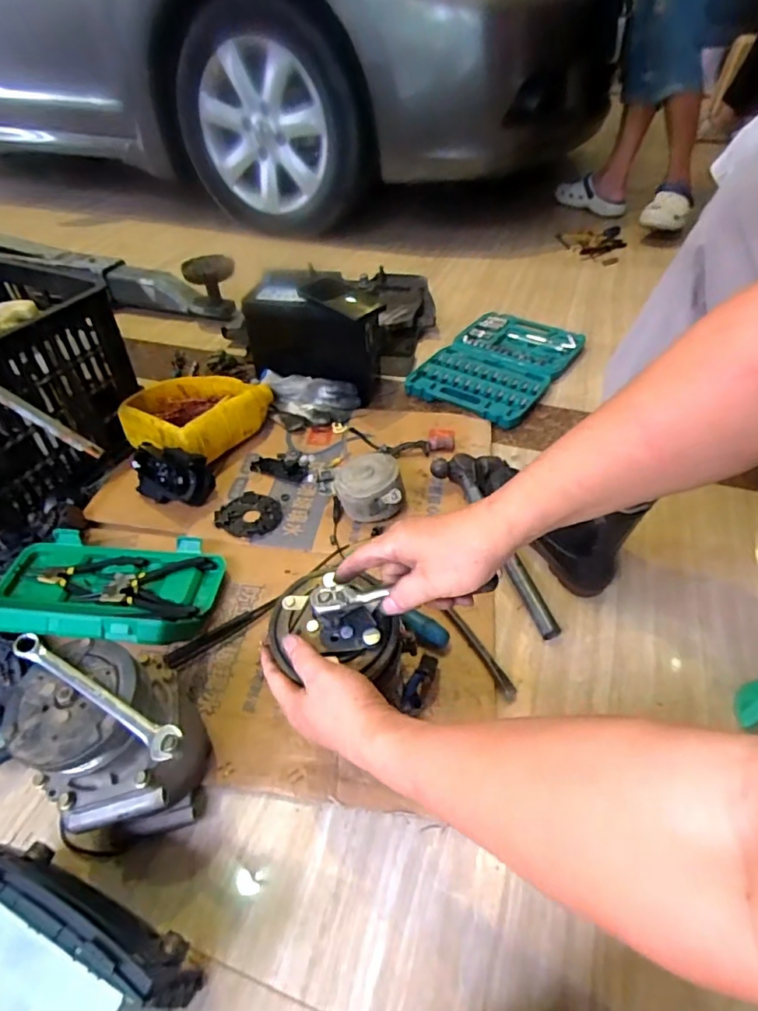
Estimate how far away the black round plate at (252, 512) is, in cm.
83.7
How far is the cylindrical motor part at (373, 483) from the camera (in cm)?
83.4
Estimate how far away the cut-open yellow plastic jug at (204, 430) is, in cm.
95.8
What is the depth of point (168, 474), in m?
0.806
